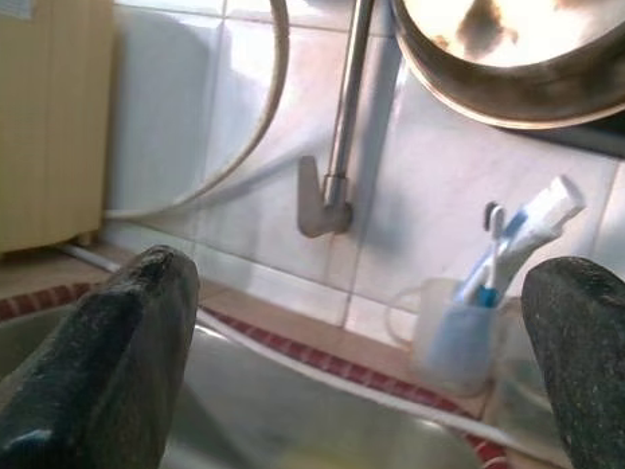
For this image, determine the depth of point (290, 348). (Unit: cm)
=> 47.1 cm.
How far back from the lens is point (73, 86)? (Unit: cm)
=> 54.1 cm.
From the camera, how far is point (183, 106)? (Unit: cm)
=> 58.3 cm.
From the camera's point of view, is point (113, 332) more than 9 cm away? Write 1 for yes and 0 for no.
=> 0
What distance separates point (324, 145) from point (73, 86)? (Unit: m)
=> 0.259 m.
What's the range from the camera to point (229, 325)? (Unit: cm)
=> 49.3 cm.
